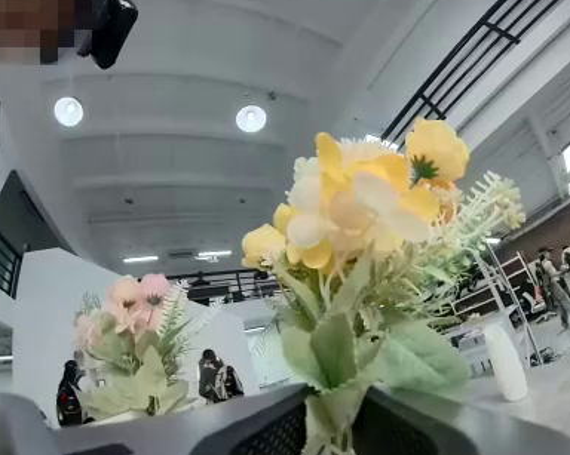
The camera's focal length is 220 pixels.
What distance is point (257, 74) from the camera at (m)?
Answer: The camera is 3.945 m from point (257, 74).
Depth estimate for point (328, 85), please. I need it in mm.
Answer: The camera is 4145 mm from point (328, 85).
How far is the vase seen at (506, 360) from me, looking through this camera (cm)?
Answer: I'd say 27.7 cm.
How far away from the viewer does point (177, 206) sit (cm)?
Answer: I'd estimate 597.3 cm.
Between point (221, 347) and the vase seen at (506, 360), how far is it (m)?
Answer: Best guess: 3.292 m.
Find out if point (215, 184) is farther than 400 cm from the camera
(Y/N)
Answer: Y
